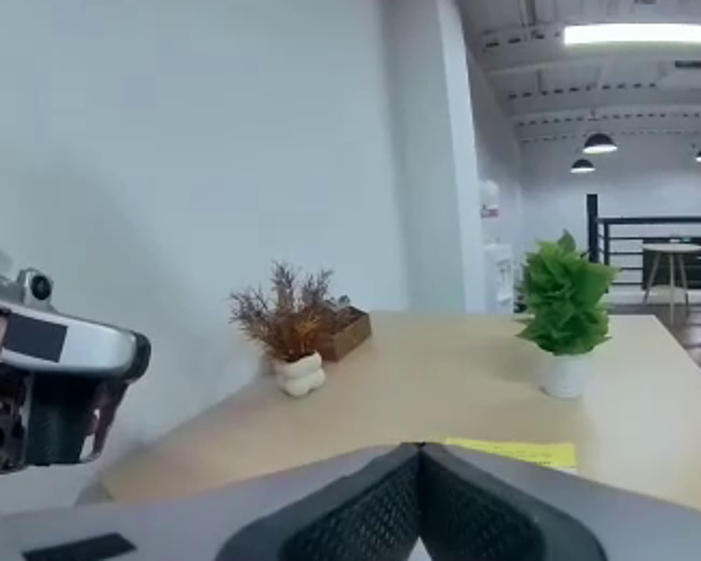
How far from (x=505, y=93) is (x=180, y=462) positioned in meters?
5.51

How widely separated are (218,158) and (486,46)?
3596 millimetres

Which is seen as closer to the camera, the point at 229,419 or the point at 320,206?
the point at 229,419

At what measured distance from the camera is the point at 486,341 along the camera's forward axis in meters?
0.79

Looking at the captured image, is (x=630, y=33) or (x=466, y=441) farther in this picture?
(x=630, y=33)

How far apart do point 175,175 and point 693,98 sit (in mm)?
5753

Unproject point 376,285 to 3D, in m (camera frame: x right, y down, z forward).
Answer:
(0.105, 0.023, 1.346)

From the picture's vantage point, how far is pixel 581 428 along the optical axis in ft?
1.29

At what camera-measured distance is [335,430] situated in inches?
21.54

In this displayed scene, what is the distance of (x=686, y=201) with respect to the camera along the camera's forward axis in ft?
10.99

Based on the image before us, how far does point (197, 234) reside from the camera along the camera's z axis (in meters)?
0.71

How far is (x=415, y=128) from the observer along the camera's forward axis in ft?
4.91

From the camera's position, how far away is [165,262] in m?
0.65

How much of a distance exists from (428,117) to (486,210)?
3.044 feet

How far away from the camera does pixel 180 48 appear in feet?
2.05

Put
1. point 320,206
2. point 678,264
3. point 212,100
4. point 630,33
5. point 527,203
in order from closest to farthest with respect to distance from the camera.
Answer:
point 212,100, point 320,206, point 630,33, point 678,264, point 527,203

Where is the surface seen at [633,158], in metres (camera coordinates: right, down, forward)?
(4.314, -1.994, 3.706)

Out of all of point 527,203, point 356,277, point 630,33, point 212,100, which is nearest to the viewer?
point 212,100

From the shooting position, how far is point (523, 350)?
27.51 inches

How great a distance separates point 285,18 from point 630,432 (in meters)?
1.33

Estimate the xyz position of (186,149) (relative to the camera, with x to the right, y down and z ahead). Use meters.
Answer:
(-0.364, -0.279, 0.675)

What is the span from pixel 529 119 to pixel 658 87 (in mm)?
2015

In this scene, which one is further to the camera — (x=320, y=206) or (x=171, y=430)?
(x=320, y=206)
